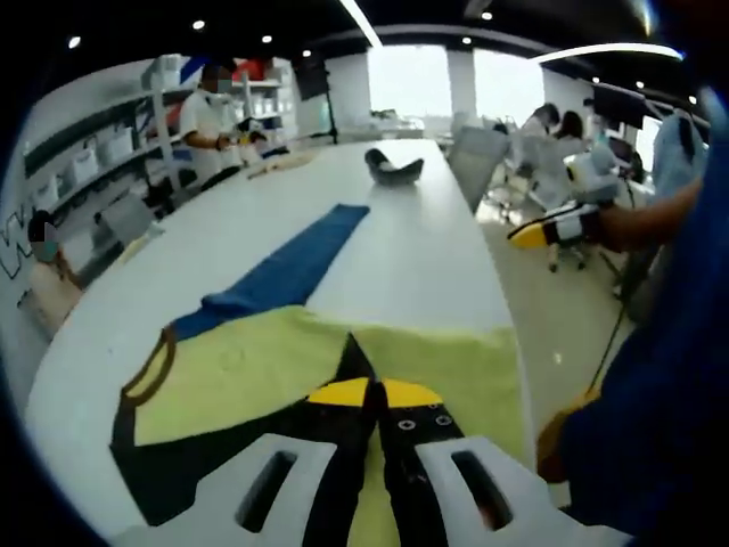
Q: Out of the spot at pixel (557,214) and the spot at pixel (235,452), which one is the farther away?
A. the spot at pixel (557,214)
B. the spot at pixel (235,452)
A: A
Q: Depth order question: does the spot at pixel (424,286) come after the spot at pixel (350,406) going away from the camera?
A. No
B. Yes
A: B
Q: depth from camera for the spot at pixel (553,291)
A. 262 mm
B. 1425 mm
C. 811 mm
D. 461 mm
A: B
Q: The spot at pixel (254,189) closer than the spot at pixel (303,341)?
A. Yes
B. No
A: B
